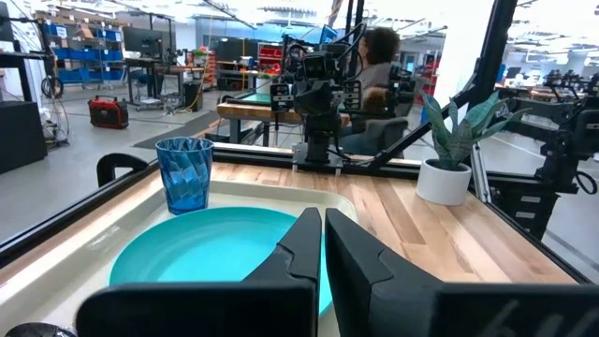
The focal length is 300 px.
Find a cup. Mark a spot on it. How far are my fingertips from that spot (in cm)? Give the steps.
Where the fingertips would meet: at (329, 224), depth ≈ 11.0 cm
Cup: at (183, 151), depth ≈ 45.7 cm
Ahead = object depth - fingertip depth = 45.7 - 11.0 = 34.7 cm
Right of the fingertips ≈ -18.8 cm
Down from the fingertips ≈ -4.9 cm
Distance = √(ahead² + right² + down²) = √(34.7² + (-18.8)² + (-4.9)²) = 39.8 cm
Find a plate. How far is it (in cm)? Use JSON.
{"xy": [209, 246], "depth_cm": 40.6}
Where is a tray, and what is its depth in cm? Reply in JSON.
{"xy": [44, 300], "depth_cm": 30.4}
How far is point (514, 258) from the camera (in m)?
0.45
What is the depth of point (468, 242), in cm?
48.7
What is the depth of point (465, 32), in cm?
347.5
